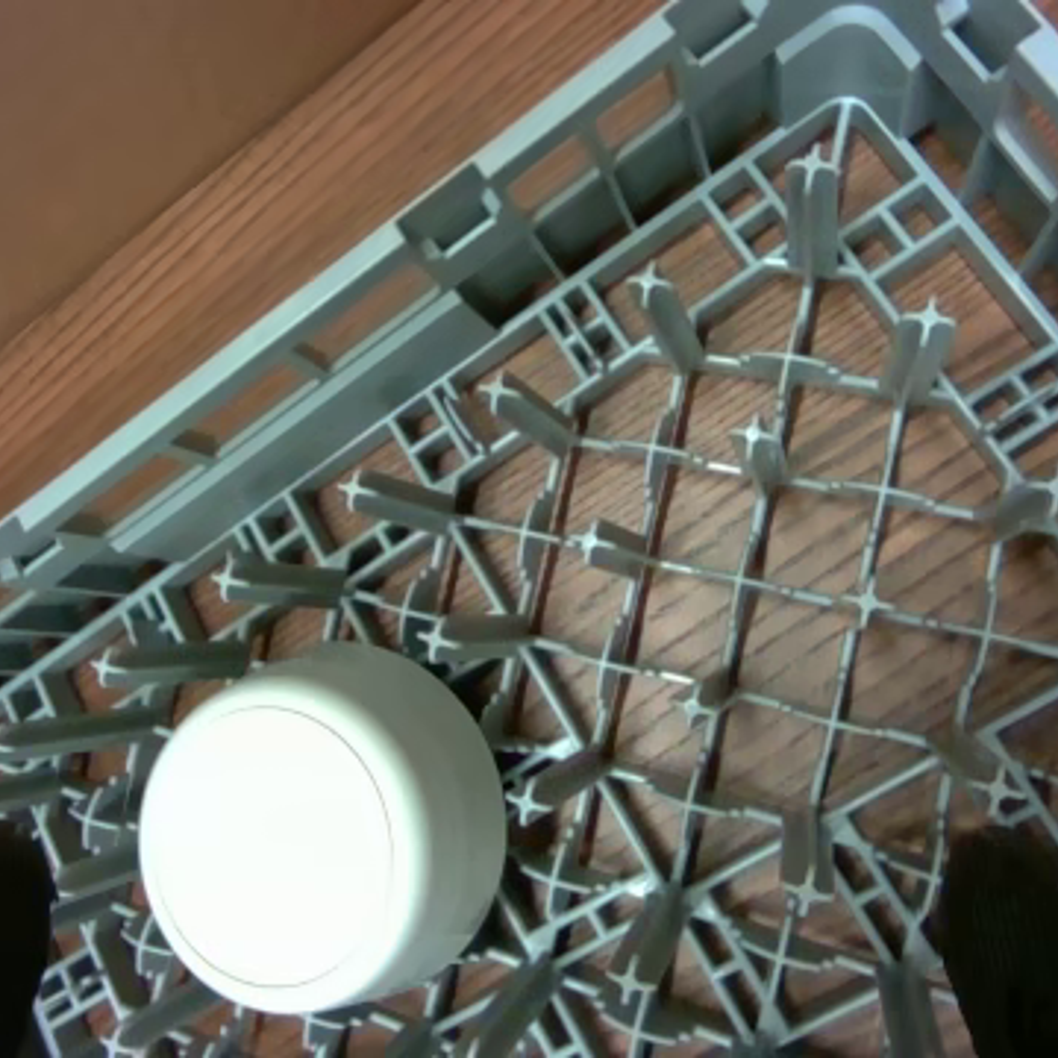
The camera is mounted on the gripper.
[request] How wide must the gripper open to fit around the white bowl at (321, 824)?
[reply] Approx. 0.112m.
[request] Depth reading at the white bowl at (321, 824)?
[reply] Approx. 0.272m.
